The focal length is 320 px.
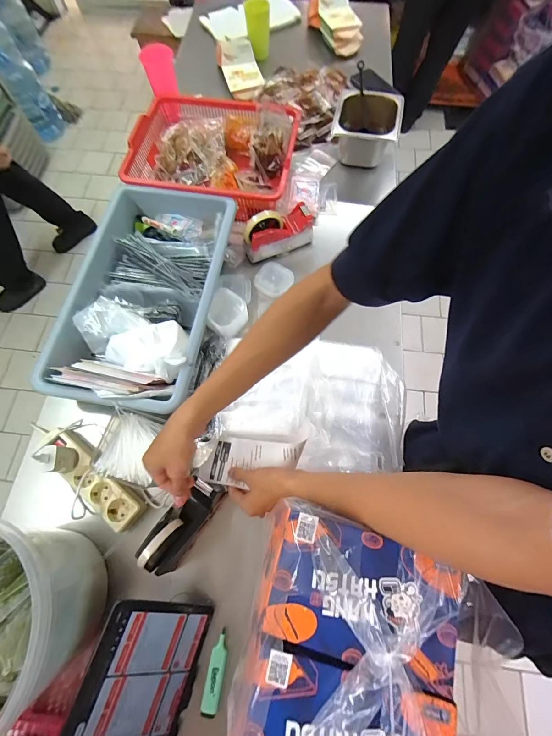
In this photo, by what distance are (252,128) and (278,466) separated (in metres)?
0.88

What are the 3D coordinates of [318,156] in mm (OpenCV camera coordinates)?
(120, -601, 910)

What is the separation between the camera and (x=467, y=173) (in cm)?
23.8

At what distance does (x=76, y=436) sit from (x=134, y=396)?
16.0 centimetres

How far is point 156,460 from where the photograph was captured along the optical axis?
44.3cm

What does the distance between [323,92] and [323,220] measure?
41.6 cm

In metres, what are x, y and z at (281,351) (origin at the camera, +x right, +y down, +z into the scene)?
(0.007, -0.022, 0.428)

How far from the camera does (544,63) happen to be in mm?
198

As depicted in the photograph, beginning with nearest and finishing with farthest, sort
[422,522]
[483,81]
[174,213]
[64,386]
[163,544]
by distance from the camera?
1. [422,522]
2. [163,544]
3. [64,386]
4. [174,213]
5. [483,81]

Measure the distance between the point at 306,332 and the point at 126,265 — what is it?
1.735 ft

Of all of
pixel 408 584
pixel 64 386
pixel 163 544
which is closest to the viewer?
pixel 408 584

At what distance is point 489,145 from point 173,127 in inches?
35.89

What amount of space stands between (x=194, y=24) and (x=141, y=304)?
46.74 inches

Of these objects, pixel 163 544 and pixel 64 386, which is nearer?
pixel 163 544

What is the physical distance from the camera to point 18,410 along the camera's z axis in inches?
65.01

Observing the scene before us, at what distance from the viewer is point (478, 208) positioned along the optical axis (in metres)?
0.24

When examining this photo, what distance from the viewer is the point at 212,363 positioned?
631mm

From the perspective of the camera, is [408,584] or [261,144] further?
[261,144]

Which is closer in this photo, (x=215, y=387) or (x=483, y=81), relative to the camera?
(x=215, y=387)

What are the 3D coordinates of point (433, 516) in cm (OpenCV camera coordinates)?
(13.3, 12.5, 27.0)

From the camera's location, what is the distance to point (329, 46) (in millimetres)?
1075

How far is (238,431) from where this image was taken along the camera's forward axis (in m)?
0.60

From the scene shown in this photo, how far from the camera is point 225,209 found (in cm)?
73.7
